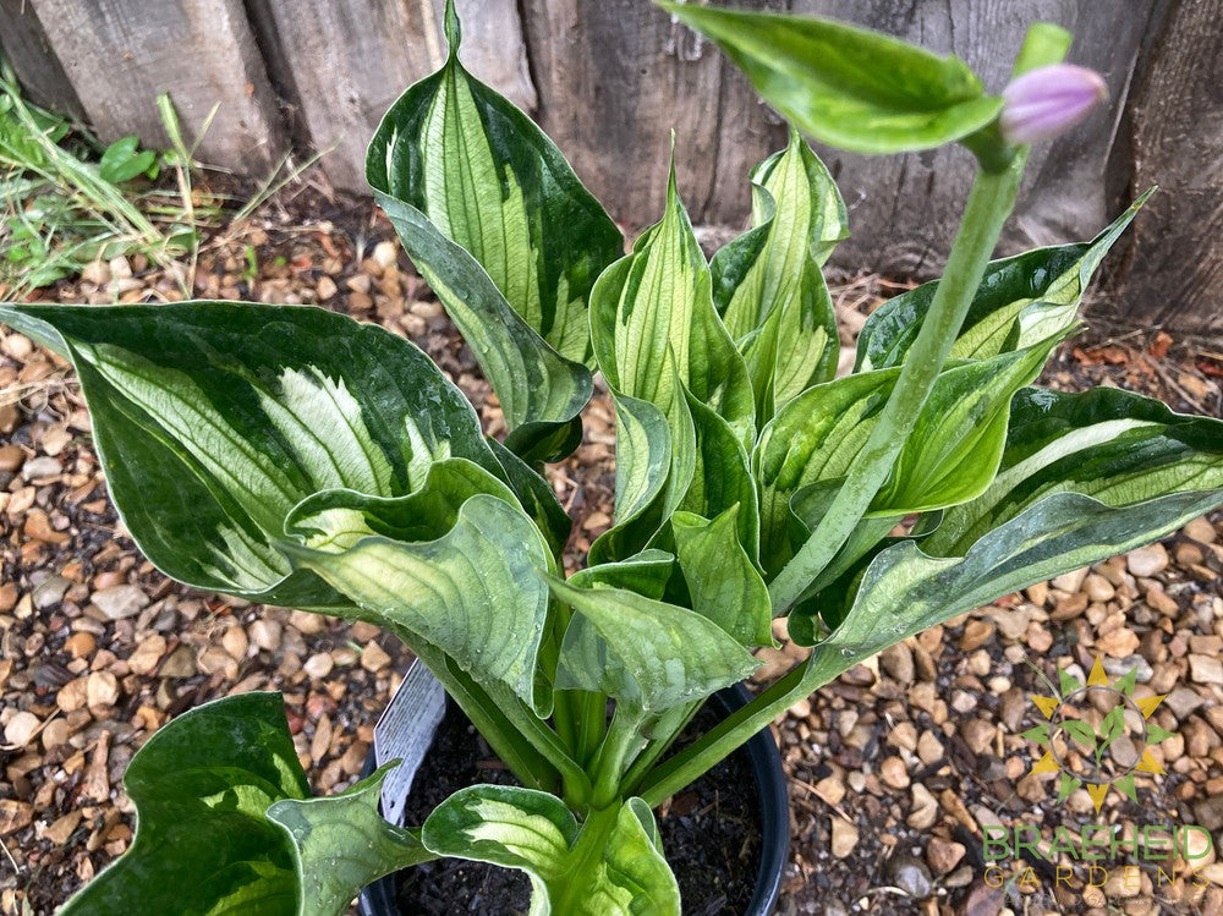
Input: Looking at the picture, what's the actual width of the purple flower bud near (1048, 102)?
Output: 14 millimeters
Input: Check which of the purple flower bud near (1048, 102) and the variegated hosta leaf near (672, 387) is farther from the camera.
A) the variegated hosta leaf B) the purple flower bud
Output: A)
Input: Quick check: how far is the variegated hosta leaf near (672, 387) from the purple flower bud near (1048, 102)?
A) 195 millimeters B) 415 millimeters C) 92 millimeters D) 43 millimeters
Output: A)
